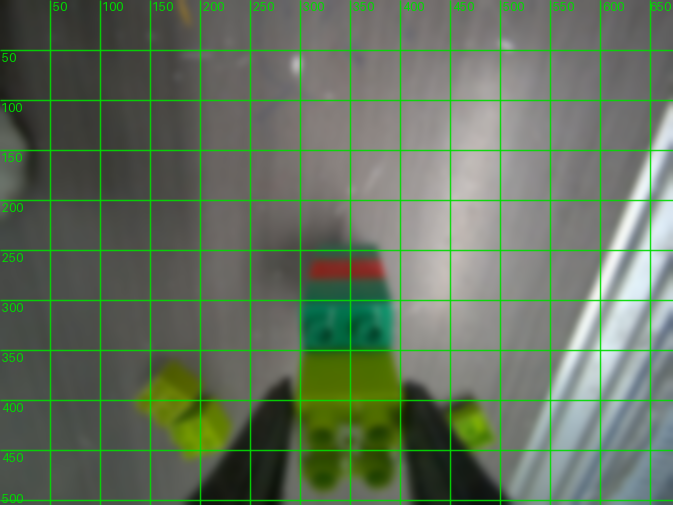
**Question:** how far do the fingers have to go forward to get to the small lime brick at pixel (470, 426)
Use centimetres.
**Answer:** 7.4

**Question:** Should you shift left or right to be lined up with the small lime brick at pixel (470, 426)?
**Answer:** right

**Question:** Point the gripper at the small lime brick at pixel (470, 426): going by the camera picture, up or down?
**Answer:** down

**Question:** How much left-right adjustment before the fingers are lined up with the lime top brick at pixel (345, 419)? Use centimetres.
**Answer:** 0.1 to the right

